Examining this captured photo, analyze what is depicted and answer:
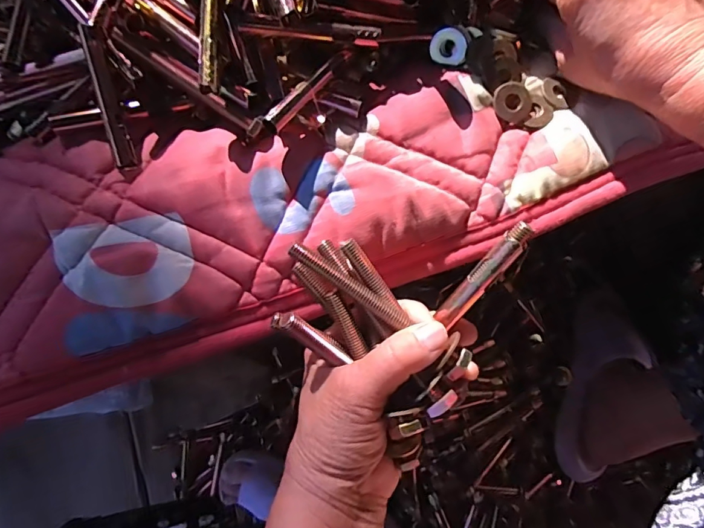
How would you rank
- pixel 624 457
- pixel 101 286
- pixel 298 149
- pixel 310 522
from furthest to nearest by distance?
pixel 624 457 > pixel 298 149 > pixel 101 286 > pixel 310 522

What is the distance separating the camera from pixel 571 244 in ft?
2.234

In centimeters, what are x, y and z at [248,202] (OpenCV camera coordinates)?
(-6.1, -3.6, 25.4)

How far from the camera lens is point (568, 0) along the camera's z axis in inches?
9.81

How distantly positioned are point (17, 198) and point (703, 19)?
383 millimetres

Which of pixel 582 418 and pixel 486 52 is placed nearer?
pixel 486 52

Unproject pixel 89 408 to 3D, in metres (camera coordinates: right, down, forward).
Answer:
(-0.349, 0.192, 0.577)

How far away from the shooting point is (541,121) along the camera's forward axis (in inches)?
11.16

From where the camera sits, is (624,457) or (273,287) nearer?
(273,287)

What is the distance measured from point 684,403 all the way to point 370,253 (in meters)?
0.366

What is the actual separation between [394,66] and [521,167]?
108 mm

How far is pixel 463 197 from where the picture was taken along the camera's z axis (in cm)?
27.0

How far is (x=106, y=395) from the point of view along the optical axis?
0.564 metres

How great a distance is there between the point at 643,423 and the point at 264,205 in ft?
1.606

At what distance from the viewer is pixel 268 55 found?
264 mm

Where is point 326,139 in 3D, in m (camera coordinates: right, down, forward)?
(-0.016, -0.077, 0.271)

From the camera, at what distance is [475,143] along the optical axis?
0.273m

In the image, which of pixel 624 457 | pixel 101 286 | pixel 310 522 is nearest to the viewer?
pixel 310 522

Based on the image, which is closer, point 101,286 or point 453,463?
point 101,286

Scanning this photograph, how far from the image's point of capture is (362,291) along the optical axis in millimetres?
219

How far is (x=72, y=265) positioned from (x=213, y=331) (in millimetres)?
82

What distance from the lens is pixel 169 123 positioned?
0.890 feet

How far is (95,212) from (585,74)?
0.301 meters
